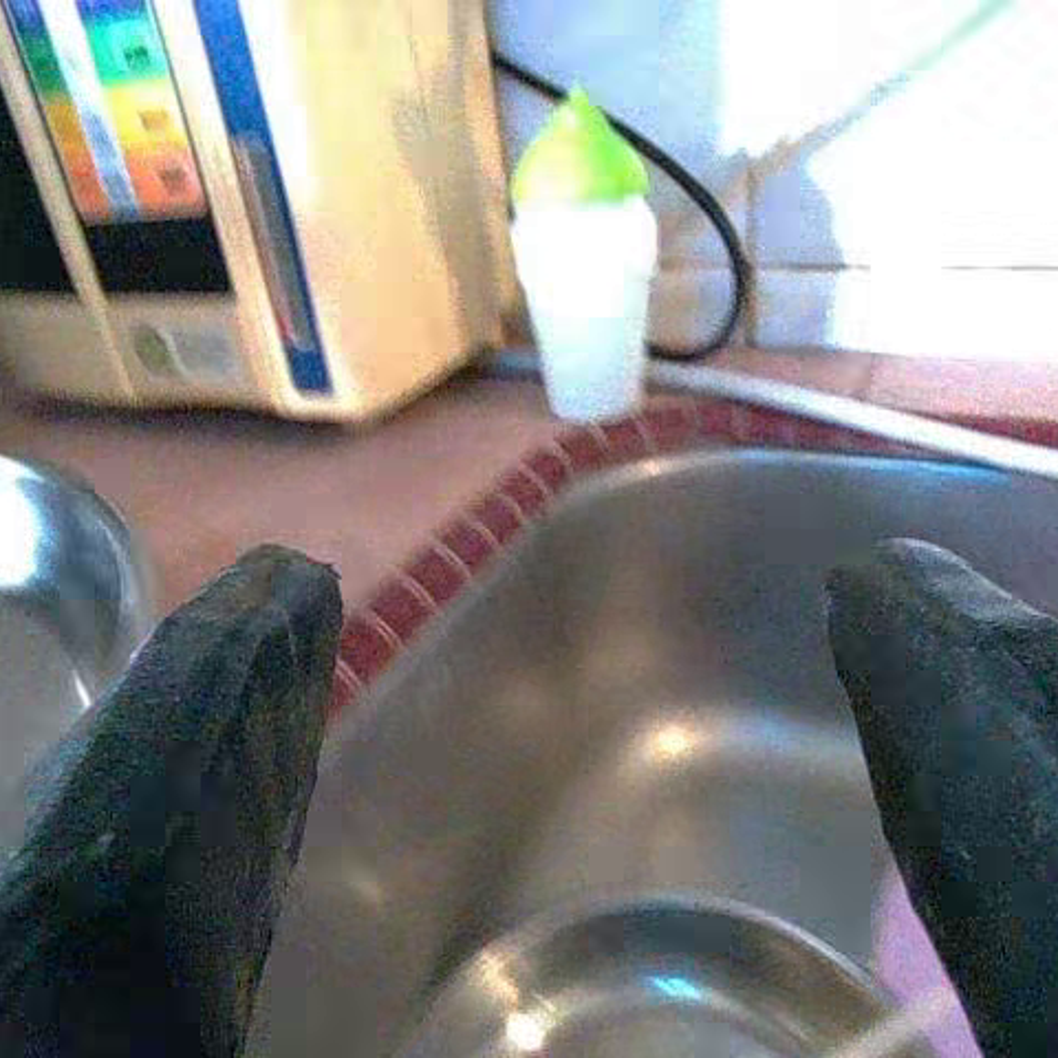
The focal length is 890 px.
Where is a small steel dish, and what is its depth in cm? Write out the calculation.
Location: (673, 975)
Opposite edges: (452, 977), (865, 977)
Size in pixels = 865 - 452 = 413 px
True size ≈ 12.5 cm
Depth = focal length * true size / size in pixels = 890 * 12.5 / 413 = 26.9 cm
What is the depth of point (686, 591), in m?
0.34
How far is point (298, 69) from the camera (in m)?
0.27
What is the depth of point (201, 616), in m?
0.08
